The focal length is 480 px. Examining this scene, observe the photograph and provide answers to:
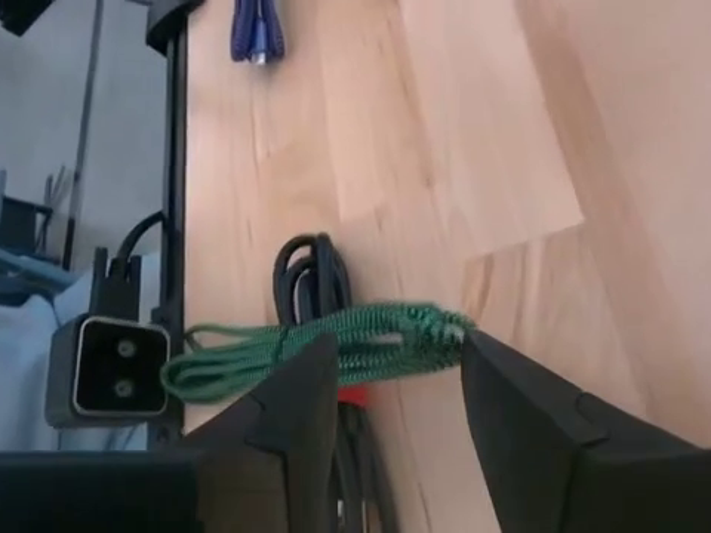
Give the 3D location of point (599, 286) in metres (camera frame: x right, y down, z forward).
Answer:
(0.075, 0.006, 0.147)

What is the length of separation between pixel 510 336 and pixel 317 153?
126 mm

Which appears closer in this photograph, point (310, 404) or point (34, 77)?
point (310, 404)

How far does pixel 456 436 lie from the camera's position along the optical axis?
160 millimetres

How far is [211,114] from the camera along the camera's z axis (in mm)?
287

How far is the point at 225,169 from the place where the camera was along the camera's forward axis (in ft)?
0.872

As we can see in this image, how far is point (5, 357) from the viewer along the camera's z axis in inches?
24.29

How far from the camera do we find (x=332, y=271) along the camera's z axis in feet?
0.606

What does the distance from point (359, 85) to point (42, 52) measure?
3380mm

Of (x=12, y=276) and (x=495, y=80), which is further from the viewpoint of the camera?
(x=12, y=276)

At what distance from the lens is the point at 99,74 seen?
2.305m

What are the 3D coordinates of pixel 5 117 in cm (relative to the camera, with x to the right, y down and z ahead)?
(-211.1, -89.7, 288.2)

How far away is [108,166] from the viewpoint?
2.039m

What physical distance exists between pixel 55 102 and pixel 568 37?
298.2 cm

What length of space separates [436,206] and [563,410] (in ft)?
0.410

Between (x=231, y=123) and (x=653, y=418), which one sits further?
(x=231, y=123)

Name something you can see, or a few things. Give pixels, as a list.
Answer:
- coiled black cable (310, 267)

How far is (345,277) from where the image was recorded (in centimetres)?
19.0
